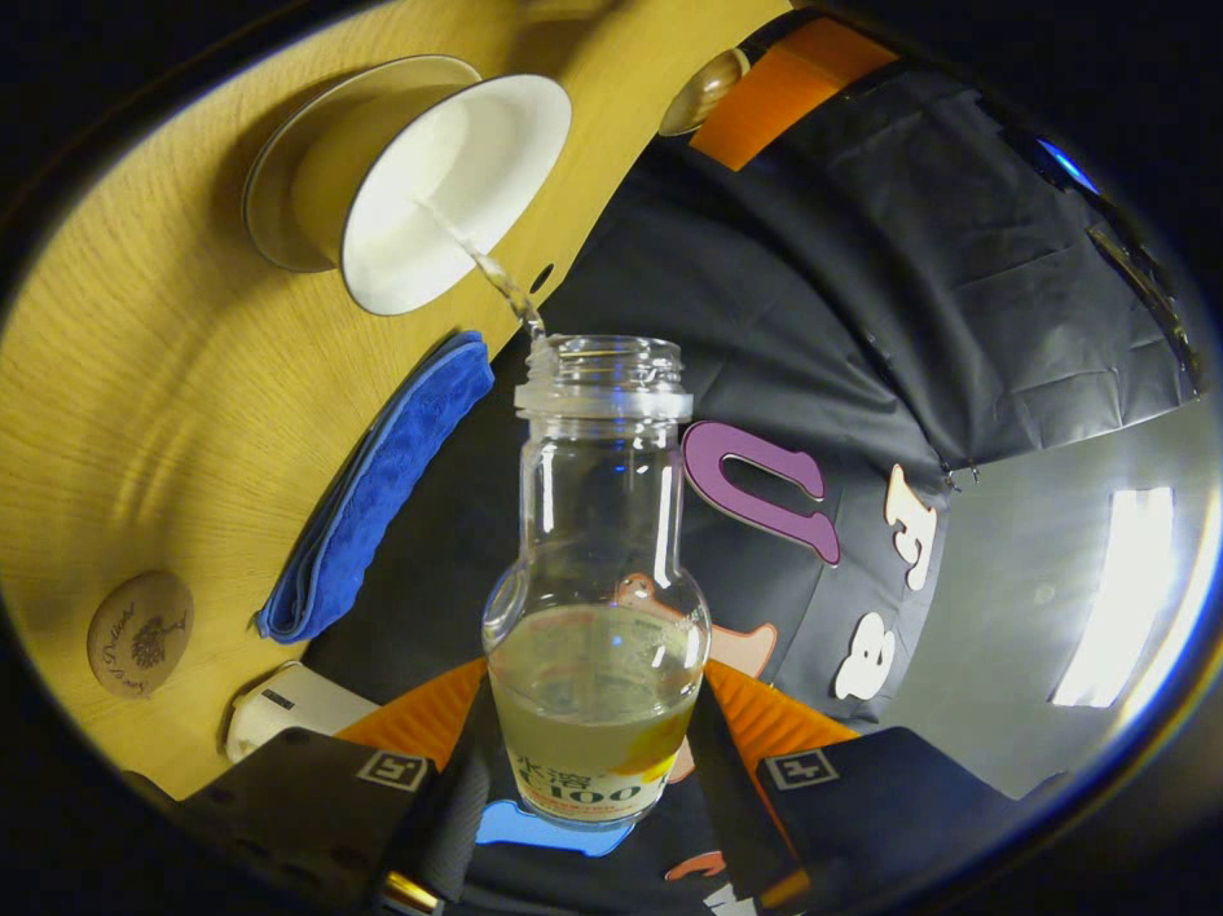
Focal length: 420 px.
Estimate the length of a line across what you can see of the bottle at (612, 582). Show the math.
True size ~ 5.0 cm
Endpoints: (497, 582), (694, 582)
Apparent size = 694 - 497 = 197 px
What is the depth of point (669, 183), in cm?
52.8
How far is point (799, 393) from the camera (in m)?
0.652
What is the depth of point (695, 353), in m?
0.633
